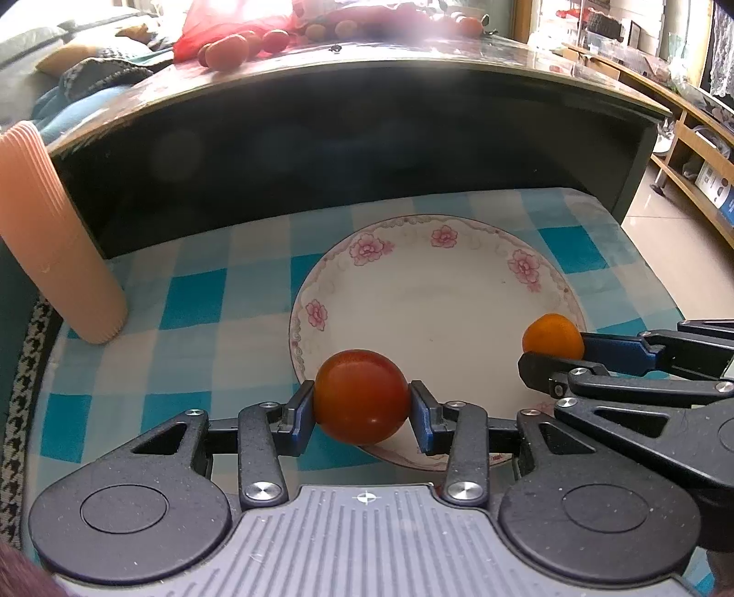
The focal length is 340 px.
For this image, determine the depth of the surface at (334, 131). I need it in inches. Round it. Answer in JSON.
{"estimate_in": 10}
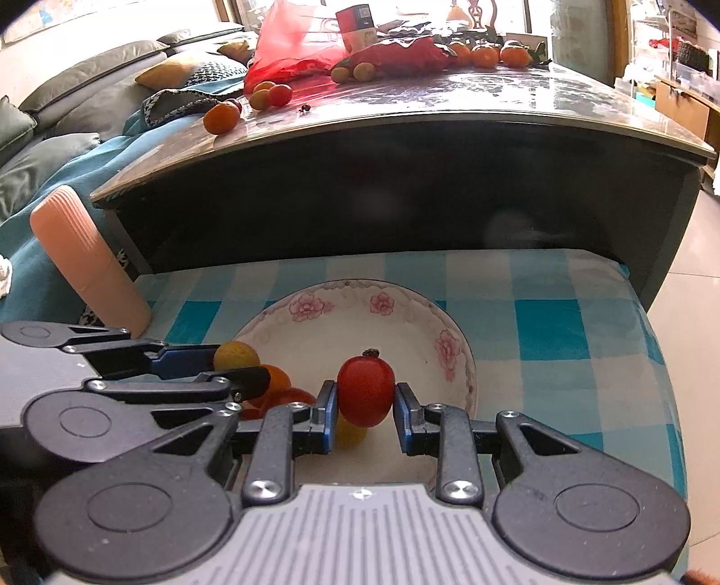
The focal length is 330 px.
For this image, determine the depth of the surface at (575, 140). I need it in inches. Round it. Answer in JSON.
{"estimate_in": 7}
